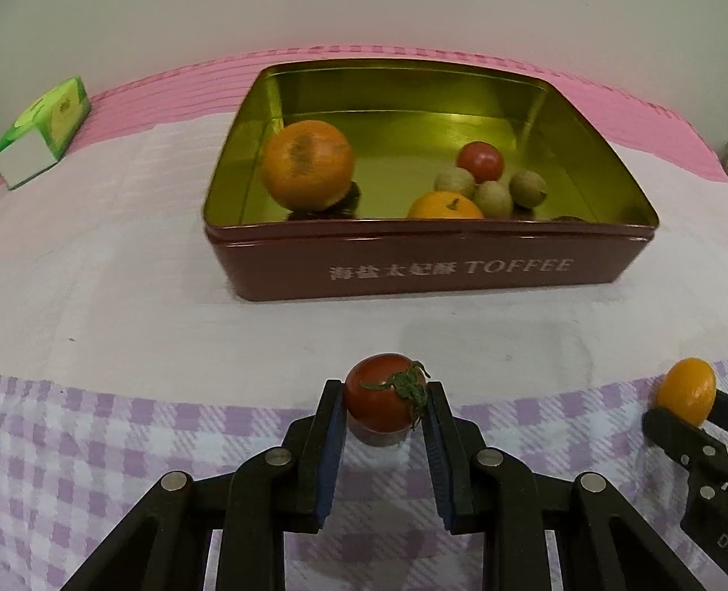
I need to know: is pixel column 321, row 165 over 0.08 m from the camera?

Yes

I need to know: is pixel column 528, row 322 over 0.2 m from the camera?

No

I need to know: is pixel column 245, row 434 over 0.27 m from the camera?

No

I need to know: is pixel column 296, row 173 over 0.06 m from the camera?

Yes

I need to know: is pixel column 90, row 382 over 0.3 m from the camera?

No

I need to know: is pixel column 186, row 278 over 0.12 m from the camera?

Yes

